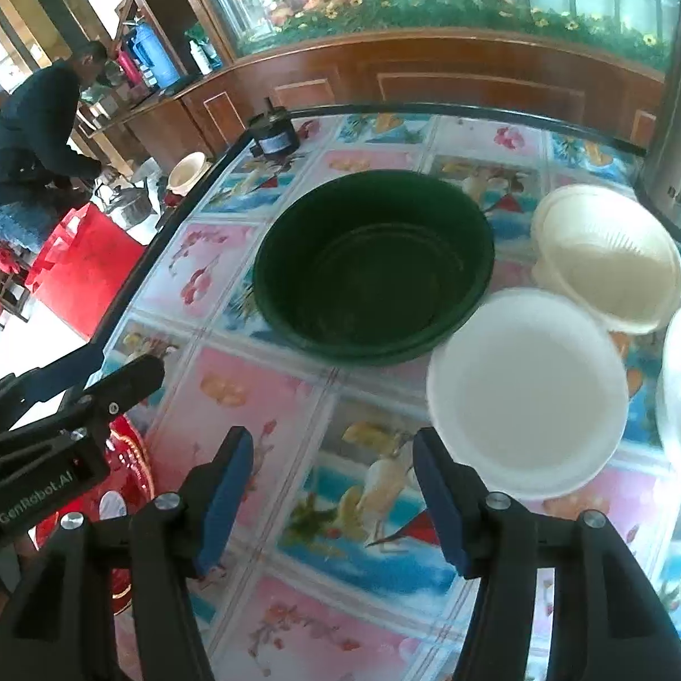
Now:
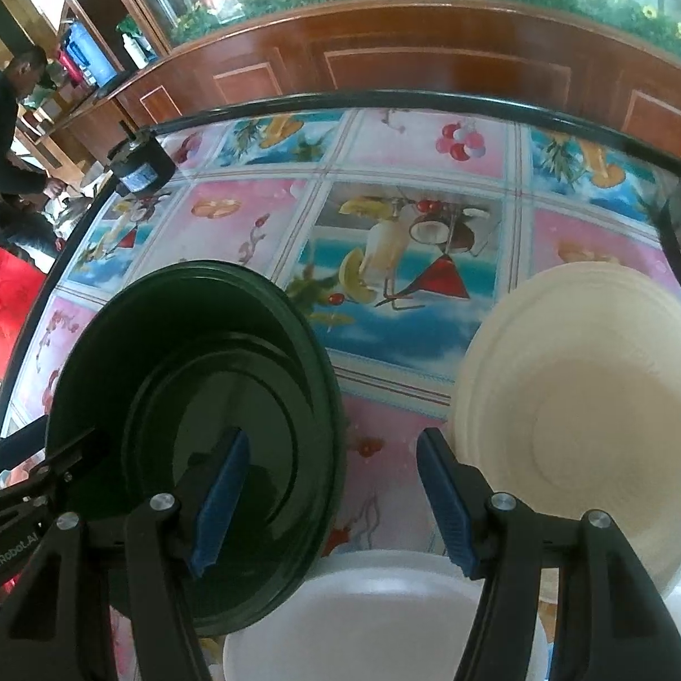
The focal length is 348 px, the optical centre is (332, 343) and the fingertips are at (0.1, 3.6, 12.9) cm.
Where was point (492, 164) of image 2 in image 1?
[529, 151]
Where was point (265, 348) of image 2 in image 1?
[427, 235]
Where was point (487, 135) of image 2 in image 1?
[525, 135]
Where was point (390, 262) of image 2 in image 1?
[478, 196]
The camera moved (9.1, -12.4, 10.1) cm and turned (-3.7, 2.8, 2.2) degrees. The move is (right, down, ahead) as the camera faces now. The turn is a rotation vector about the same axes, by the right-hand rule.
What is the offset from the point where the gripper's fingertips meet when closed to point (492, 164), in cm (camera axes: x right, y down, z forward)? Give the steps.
Same point in image 1: (529, 151)
Lens distortion: too large to triangulate
Estimated depth ≈ 20.8 cm
Right of the camera ≈ 11.5 cm
Down from the camera ≈ -12.9 cm
From the fingertips = (right, down, depth) - fingertips = (11.5, -12.9, 20.8) - (0.1, 3.6, 12.9) = (11.4, -16.5, 7.9) cm
Would the fingertips close on that exact spot? no
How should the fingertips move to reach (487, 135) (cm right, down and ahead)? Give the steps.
Same point in image 1: (525, 135)
Lens distortion: too large to triangulate
Estimated depth ≈ 21.9 cm
Right of the camera ≈ 12.3 cm
Down from the camera ≈ -16.4 cm
From the fingertips = (right, down, depth) - fingertips = (12.3, -16.4, 21.9) - (0.1, 3.6, 12.9) = (12.2, -20.0, 9.0) cm
Would the fingertips close on that exact spot? no
